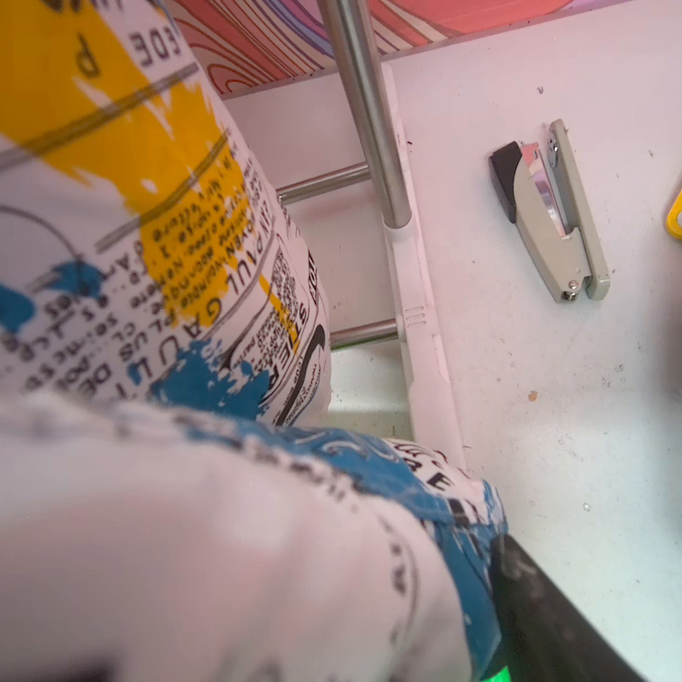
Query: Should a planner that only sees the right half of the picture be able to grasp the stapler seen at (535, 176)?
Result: yes
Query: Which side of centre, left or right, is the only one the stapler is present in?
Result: right
